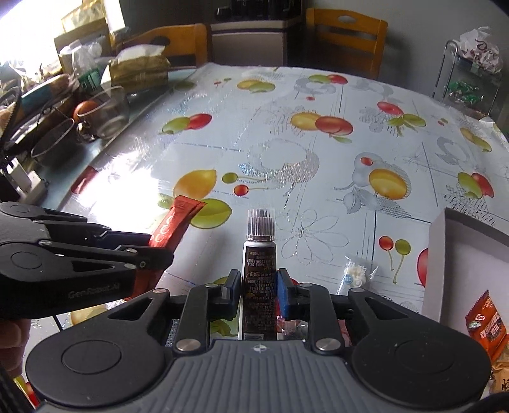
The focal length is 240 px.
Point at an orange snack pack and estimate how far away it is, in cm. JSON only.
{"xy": [170, 231], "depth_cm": 20.3}
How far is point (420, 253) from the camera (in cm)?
21.1
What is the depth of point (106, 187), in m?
0.303
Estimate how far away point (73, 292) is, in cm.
8.1
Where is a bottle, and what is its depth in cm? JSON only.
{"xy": [257, 324], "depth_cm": 12.0}
